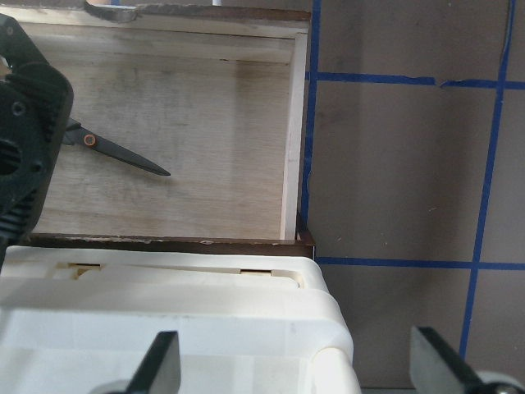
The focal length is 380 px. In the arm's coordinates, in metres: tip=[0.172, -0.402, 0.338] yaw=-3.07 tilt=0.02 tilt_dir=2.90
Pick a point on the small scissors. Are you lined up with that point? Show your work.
Small scissors: pixel (77, 135)
Spot straight below the gripper: (284, 290)
Offset right in the image ≈ -0.182 m
Offset up in the image ≈ 0.100 m
Image right, in the arm's axes = (cos(yaw), sin(yaw)) = (cos(-3.07), sin(-3.07)) = (-0.997, -0.072)
Image up, in the arm's axes = (-sin(yaw), cos(yaw)) = (0.072, -0.997)
Move = offset right × image right + offset up × image up = -0.182 × (-0.997, -0.072) + 0.100 × (0.072, -0.997) = (0.189, -0.087) m
New position = tip + move = (0.172, -0.402) + (0.189, -0.087) = (0.361, -0.489) m
Distance to move = √(0.189² + (-0.087)²) = 0.208 m
Lined up (within 0.02 m)? 0.208 ≥ 0.02, so no
